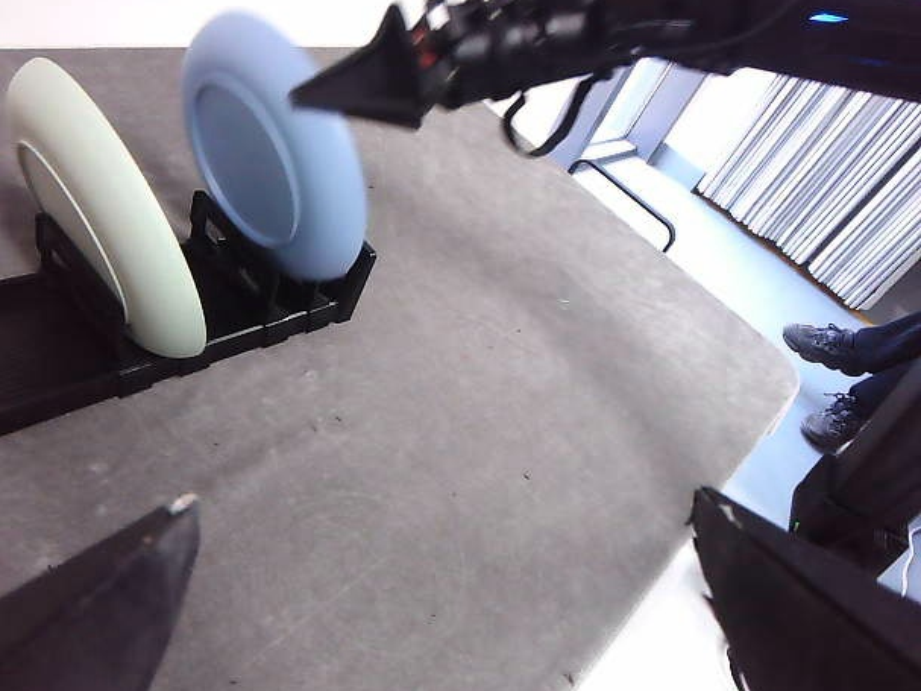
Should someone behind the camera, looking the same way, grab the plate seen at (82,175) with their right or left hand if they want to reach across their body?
right

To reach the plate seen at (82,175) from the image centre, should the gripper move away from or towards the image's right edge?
away from

